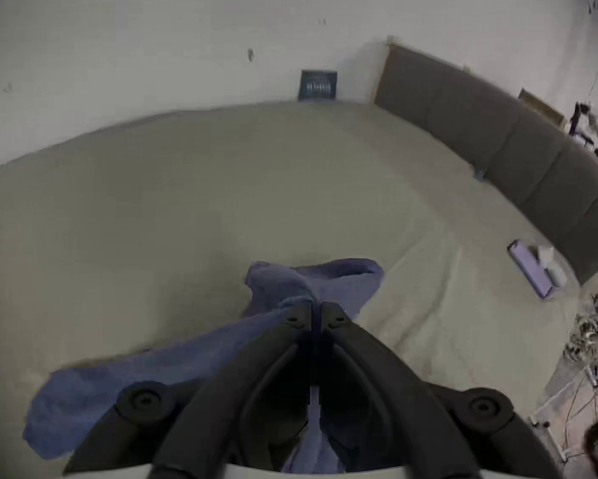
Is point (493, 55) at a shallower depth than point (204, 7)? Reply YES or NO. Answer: NO.
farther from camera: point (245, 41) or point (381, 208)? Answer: Point (245, 41).
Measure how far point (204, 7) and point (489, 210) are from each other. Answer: Approximately 103.7 centimeters.
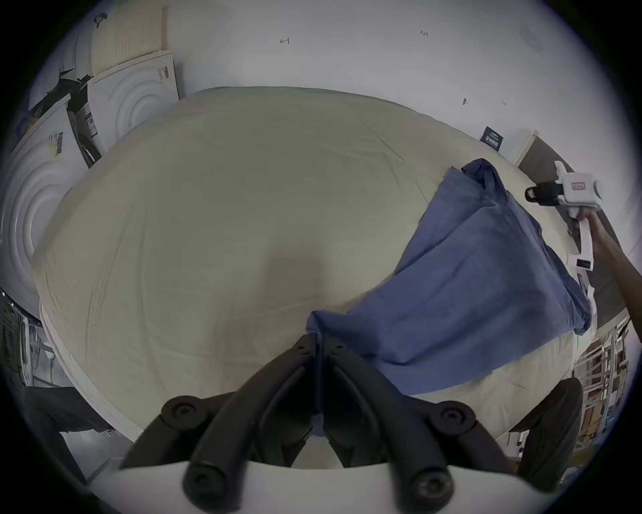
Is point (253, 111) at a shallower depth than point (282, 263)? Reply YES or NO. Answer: NO.
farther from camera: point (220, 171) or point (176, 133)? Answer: Point (176, 133).
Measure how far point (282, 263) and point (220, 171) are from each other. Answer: Approximately 16.6 centimeters.
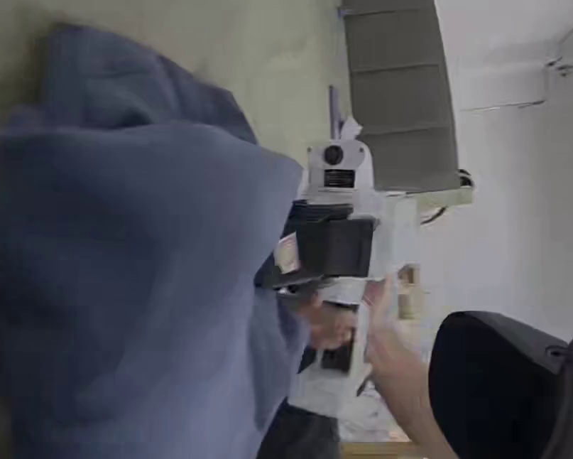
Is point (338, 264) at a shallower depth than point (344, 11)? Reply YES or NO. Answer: YES.
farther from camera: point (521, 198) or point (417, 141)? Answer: Point (521, 198).
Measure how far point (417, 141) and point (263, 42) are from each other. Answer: Approximately 77.4 centimeters.
